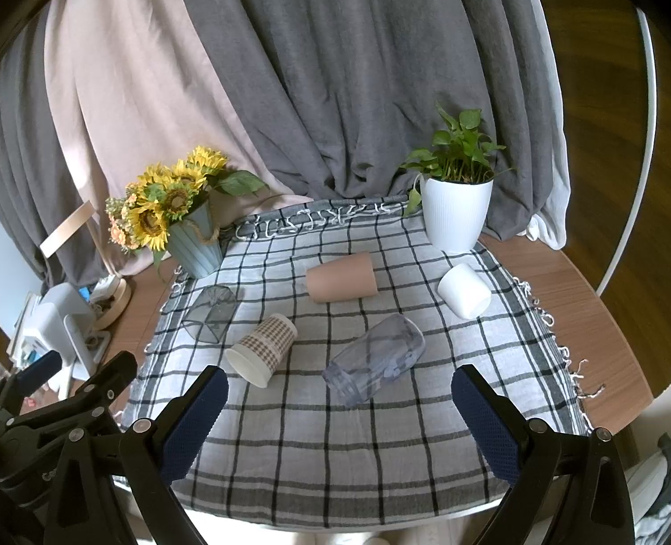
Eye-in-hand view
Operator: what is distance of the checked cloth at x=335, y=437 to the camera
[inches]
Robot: 11.3 inches
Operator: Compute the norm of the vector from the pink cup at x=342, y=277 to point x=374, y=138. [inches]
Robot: 11.6 inches
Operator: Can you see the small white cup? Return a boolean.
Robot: true
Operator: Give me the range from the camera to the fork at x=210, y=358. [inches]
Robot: I can't spot any fork.
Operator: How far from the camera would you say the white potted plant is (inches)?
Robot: 17.7 inches
